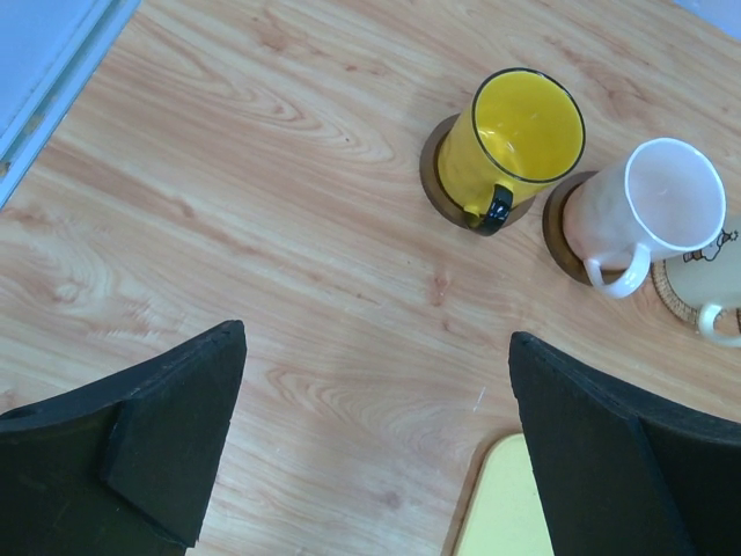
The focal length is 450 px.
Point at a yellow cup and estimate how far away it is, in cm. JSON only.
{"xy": [515, 141], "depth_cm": 39.3}
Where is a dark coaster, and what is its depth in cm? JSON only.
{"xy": [454, 213], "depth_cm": 38.5}
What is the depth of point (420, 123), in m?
0.41
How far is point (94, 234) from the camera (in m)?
0.33
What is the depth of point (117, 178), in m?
0.34
